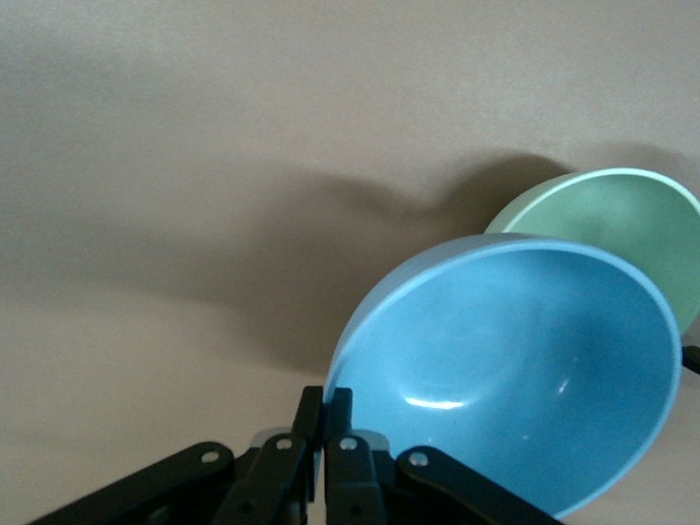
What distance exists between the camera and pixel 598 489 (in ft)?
0.53

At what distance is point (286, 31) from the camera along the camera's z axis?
0.716ft

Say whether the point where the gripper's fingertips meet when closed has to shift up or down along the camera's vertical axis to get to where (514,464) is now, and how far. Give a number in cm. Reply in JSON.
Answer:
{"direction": "down", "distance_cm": 2.6}

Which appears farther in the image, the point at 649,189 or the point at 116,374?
the point at 116,374

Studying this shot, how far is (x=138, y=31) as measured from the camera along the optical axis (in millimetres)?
213

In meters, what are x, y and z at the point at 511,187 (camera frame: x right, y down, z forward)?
(0.096, -0.048, 0.256)

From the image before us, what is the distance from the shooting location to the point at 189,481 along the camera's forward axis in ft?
0.33

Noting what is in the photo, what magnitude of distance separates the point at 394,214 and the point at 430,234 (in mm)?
26

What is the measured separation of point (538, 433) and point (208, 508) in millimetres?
148

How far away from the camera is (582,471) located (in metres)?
0.17

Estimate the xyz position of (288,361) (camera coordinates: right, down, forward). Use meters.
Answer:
(-0.044, 0.064, 0.287)

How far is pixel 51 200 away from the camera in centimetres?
23.9

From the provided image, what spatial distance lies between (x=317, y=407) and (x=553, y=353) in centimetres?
11.6

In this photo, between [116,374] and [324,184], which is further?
[116,374]

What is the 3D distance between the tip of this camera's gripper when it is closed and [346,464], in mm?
60

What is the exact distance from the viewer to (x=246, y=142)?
0.774 feet

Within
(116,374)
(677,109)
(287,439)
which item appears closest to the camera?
(287,439)

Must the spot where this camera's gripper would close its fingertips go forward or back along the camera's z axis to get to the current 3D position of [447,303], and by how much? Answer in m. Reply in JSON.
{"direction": "forward", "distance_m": 0.028}

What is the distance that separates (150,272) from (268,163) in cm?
10.0

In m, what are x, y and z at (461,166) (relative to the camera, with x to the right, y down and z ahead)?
(0.063, -0.059, 0.250)

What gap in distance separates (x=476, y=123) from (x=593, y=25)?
7.9cm

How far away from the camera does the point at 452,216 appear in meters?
0.26

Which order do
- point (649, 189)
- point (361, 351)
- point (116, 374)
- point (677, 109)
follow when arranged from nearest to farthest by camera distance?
point (361, 351), point (649, 189), point (677, 109), point (116, 374)

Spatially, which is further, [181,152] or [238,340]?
[238,340]

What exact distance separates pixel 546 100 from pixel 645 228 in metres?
0.09

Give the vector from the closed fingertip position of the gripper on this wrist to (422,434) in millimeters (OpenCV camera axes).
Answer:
(43, 17, 35)

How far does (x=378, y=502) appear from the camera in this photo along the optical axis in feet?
0.29
